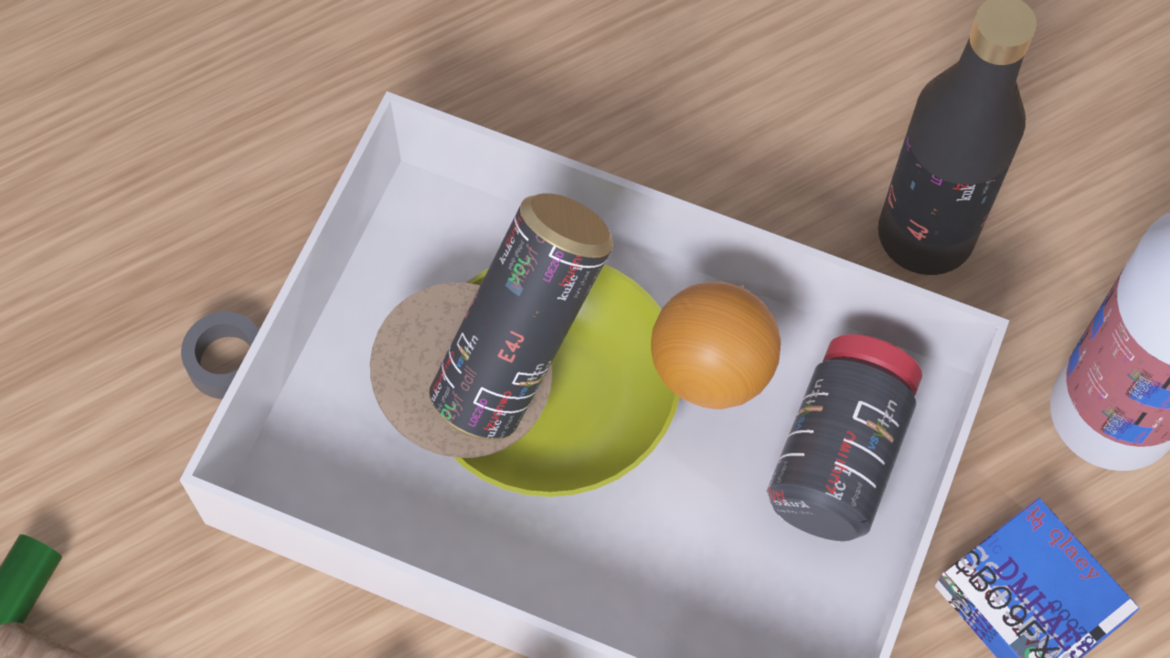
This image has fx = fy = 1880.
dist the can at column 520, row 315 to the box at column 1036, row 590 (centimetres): 32.1
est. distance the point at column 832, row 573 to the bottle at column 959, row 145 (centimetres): 24.9
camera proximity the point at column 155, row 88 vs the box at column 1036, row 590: box at column 1036, row 590
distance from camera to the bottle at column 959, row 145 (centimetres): 100.2
